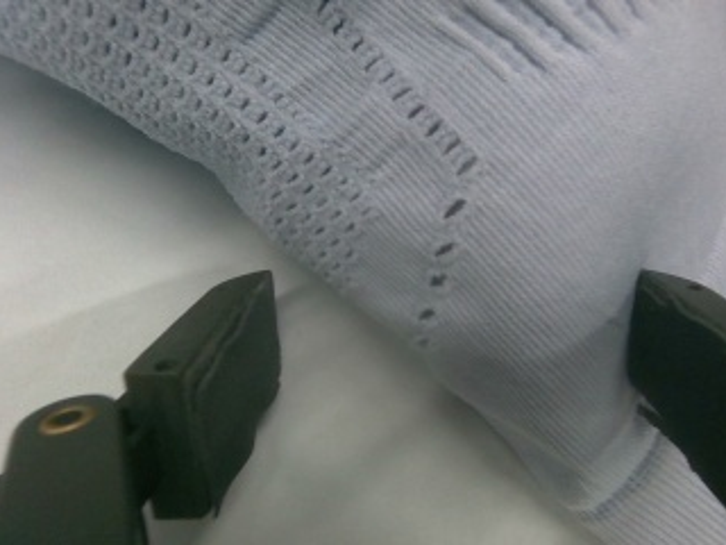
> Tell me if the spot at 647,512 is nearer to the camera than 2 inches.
no
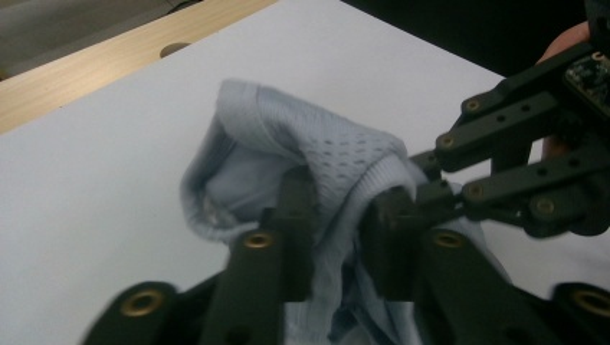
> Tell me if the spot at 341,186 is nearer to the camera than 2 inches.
no
